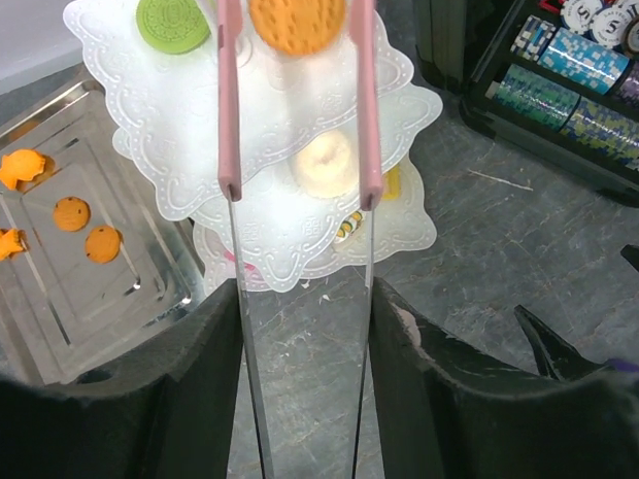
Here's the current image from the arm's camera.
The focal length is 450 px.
Which side, left or right, should the arm veer to deliberately nudge the green cookie at (x=171, y=23)?
left
To centre the green cookie at (x=171, y=23) in the shot, which way should the camera pan, right or left?
left
If the only one of the round orange biscuit at (x=105, y=237) and the green cookie at (x=171, y=23) left unmoved is the one nearest the lens, is the round orange biscuit at (x=105, y=237) left unmoved?
no
